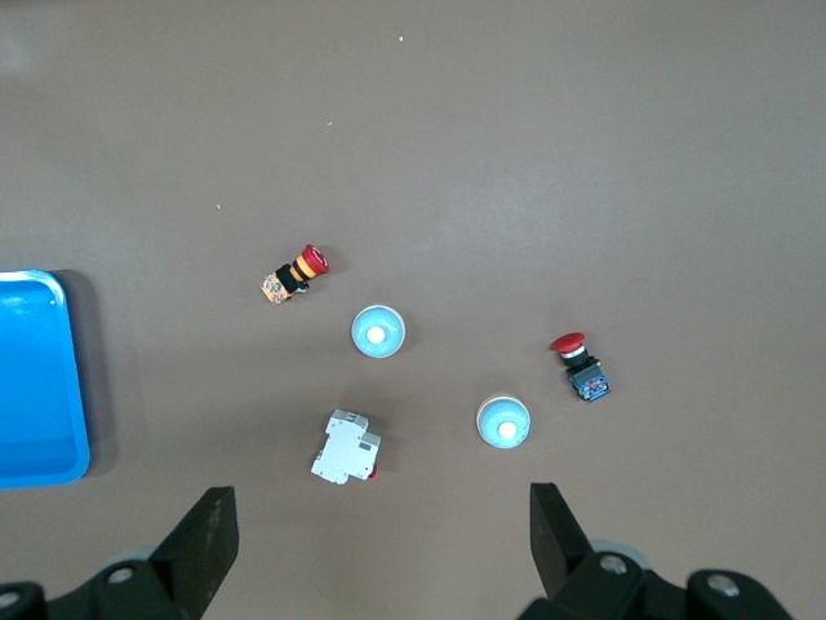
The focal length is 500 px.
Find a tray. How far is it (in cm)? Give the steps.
Pixel: (44, 442)
Endpoints: (44, 271), (44, 485)
Apparent size = 485 − 271 = 214 px
Actual size ≈ 26.1 cm
Distance from the camera = focal length × actual size / apparent size = 500 × 26.1 / 214 = 61.0 cm
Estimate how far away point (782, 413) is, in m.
0.605
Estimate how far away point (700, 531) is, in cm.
62.3
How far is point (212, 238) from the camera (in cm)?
60.6
